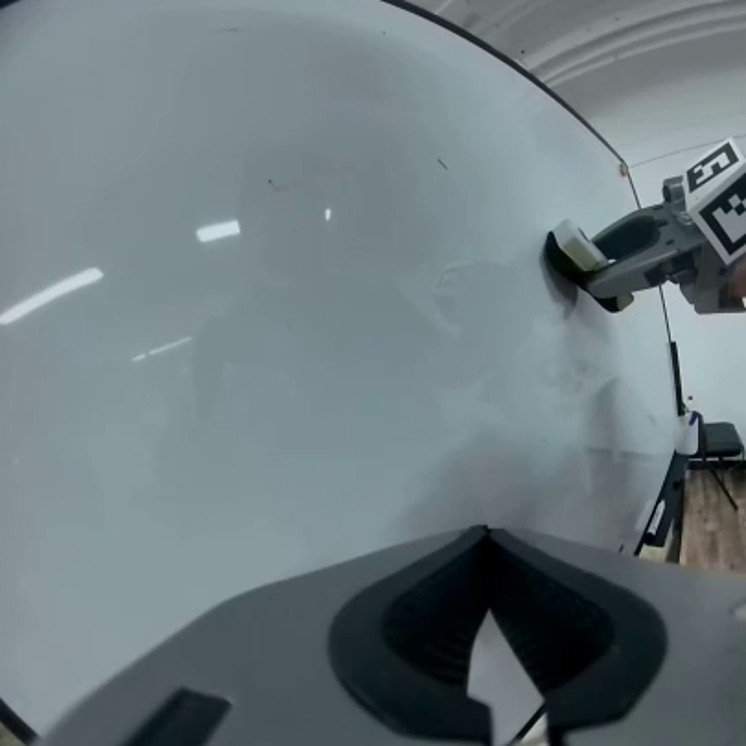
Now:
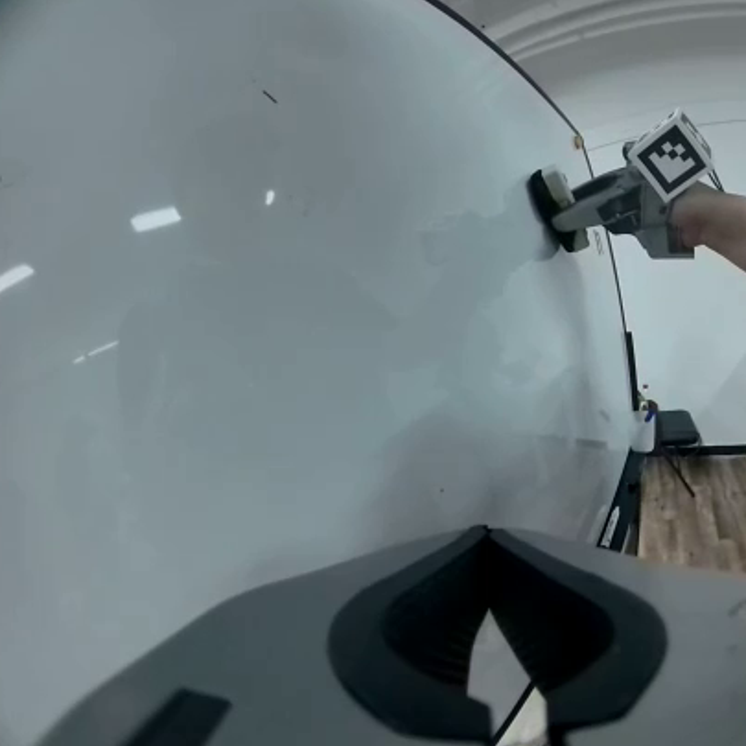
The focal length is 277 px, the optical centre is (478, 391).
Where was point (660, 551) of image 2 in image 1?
[701, 561]
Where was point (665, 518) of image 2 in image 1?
[708, 530]
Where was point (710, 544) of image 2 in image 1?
out of view
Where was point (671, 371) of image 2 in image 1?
[716, 384]
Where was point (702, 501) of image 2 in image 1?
[745, 514]
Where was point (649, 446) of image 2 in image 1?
[692, 450]
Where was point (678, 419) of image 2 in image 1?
[722, 430]
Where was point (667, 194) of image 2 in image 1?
moved
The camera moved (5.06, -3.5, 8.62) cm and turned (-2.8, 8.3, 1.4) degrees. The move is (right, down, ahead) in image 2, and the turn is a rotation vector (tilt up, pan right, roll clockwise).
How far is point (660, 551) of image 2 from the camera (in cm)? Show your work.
Same point in image 1: (701, 561)
Lens distortion: too large to triangulate
Depth ~ 114.6 cm
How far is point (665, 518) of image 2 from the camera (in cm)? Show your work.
Same point in image 1: (708, 530)
Lens distortion: too large to triangulate
Depth ~ 131.7 cm
